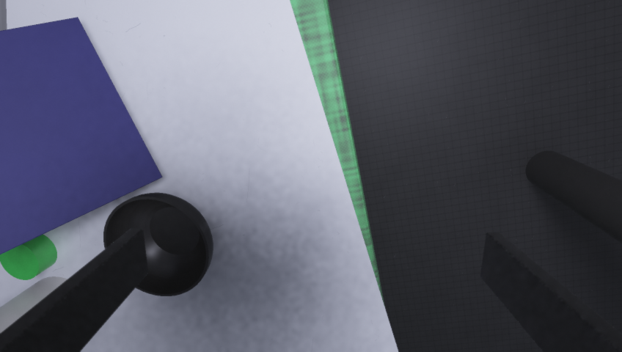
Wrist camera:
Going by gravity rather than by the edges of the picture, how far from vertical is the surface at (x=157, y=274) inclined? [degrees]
31°.
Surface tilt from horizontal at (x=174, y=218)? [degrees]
0°.
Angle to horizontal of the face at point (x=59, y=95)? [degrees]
49°.
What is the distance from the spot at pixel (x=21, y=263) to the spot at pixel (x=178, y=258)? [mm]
135 millimeters.
